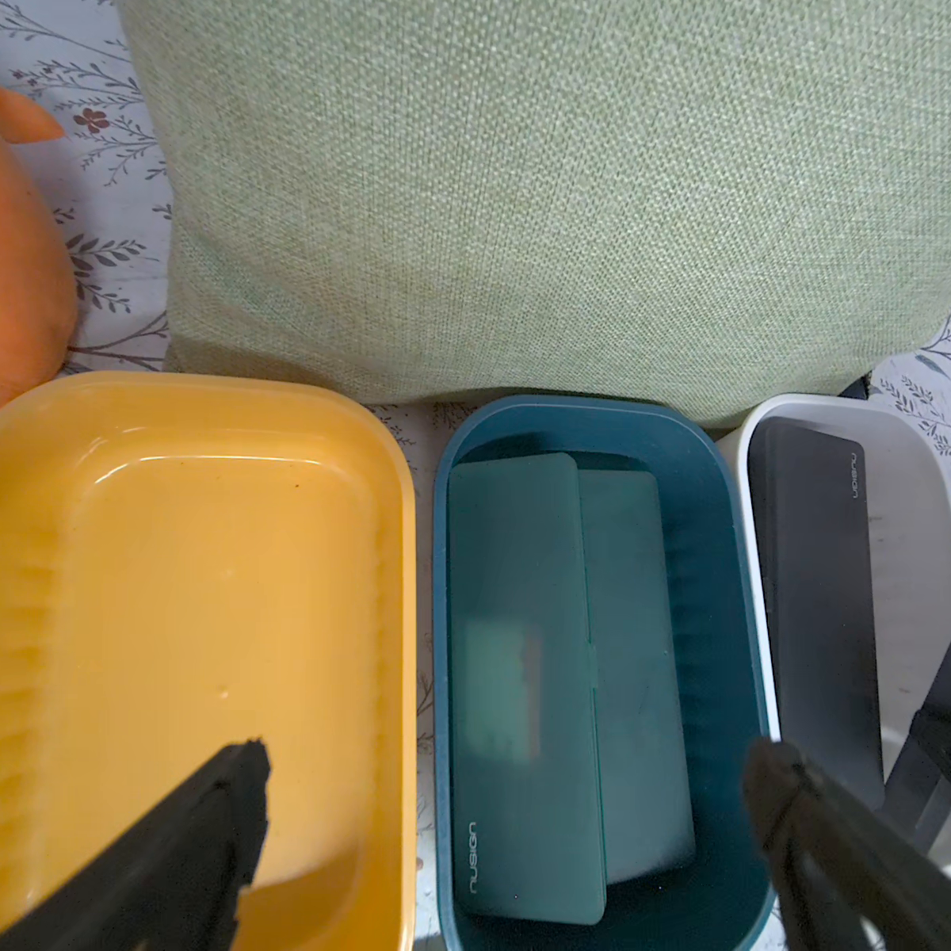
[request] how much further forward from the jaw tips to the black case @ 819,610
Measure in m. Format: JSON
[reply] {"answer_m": 0.172}
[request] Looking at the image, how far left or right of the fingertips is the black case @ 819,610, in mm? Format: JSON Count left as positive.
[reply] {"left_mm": -169}
